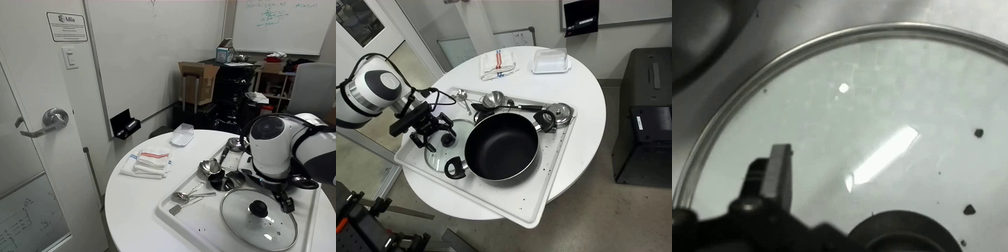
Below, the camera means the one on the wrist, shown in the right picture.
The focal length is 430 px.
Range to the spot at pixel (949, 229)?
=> 23.9 cm
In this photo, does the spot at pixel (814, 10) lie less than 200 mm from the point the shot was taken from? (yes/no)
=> no
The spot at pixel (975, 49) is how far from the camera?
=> 24.3 cm
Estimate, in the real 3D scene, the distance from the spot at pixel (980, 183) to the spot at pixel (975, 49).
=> 7.4 cm
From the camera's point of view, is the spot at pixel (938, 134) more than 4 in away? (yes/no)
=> yes
